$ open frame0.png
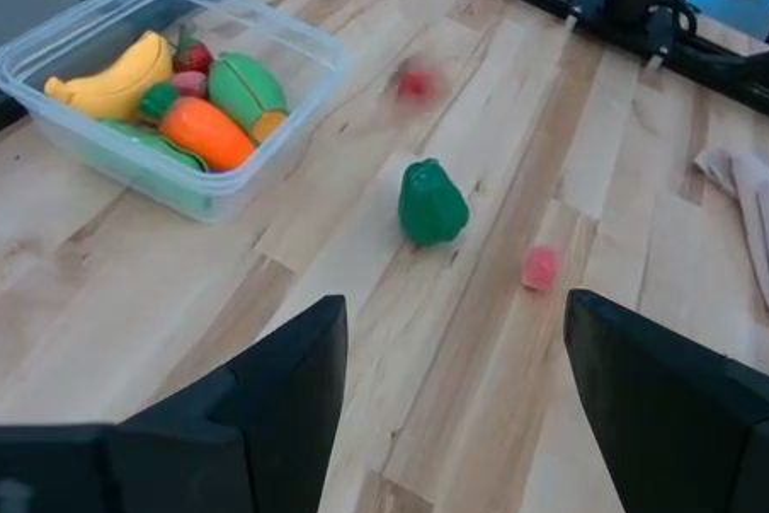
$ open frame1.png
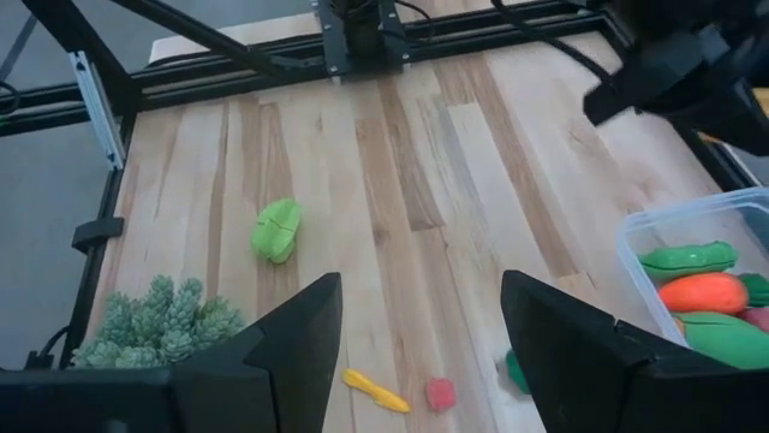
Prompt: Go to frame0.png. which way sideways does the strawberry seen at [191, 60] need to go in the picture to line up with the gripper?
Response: right

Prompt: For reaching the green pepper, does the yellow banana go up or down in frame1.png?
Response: up

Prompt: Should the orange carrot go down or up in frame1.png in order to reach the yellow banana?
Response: down

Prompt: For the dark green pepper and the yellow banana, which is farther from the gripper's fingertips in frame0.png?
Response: the yellow banana

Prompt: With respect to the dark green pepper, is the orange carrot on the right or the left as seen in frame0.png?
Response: left

